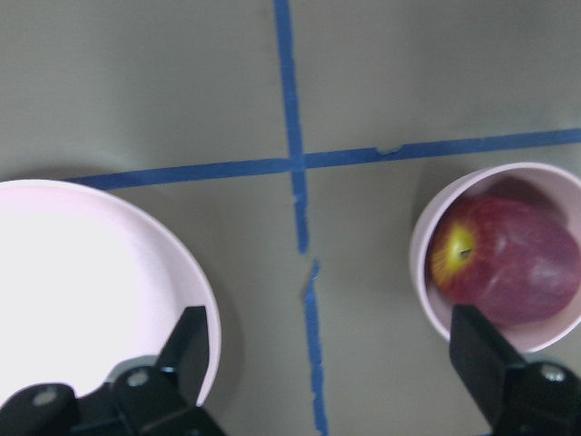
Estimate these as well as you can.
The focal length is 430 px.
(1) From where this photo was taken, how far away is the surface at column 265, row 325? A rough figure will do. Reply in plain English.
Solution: Seen from the camera, the surface at column 265, row 325 lies at a depth of 300 millimeters.
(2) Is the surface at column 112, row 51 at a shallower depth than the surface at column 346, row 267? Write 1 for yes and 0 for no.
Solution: 1
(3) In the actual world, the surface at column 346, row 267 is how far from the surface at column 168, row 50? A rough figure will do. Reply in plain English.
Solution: The surface at column 168, row 50 lies at a distance from the surface at column 346, row 267 of about 180 millimeters.
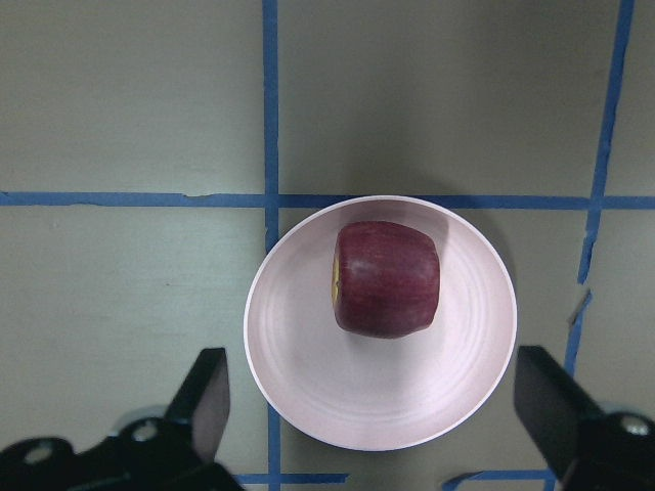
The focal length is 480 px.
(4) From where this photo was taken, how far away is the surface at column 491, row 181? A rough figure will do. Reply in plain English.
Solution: Seen from the camera, the surface at column 491, row 181 lies at a depth of 347 millimeters.
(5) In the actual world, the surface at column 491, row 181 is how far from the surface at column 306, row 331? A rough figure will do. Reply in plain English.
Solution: The surface at column 306, row 331 lies at a distance from the surface at column 491, row 181 of about 177 millimeters.
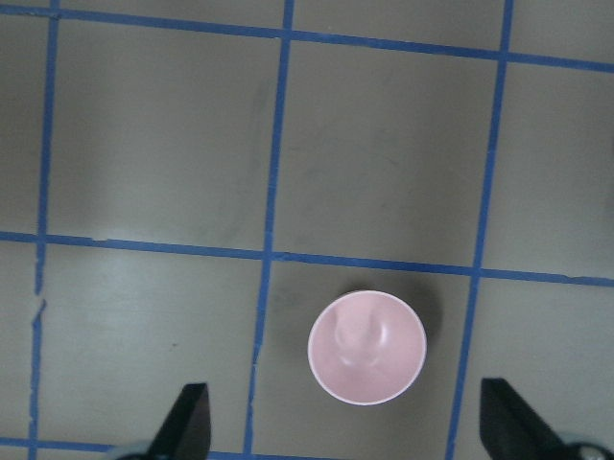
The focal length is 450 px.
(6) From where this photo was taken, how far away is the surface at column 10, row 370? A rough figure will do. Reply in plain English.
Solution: Seen from the camera, the surface at column 10, row 370 lies at a depth of 494 millimeters.
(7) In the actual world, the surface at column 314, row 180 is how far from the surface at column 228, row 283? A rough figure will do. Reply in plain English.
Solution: The surface at column 228, row 283 lies at a distance from the surface at column 314, row 180 of about 147 millimeters.
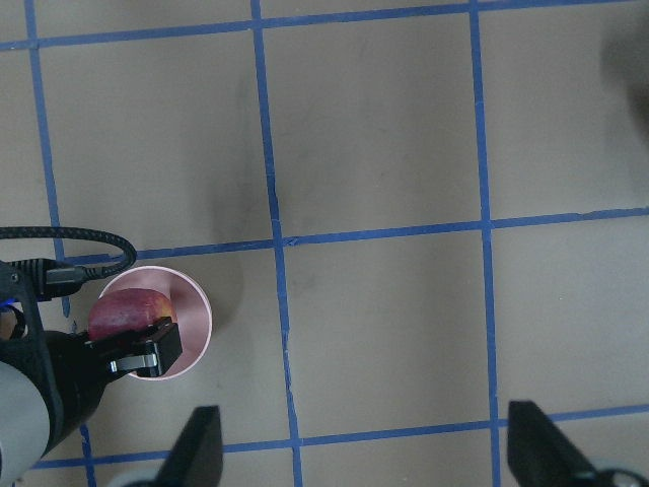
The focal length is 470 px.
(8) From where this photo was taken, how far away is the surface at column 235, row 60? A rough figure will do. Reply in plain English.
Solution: Seen from the camera, the surface at column 235, row 60 lies at a depth of 508 millimeters.
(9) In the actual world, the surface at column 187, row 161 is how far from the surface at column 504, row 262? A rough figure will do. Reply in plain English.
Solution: The surface at column 504, row 262 lies at a distance from the surface at column 187, row 161 of about 374 millimeters.
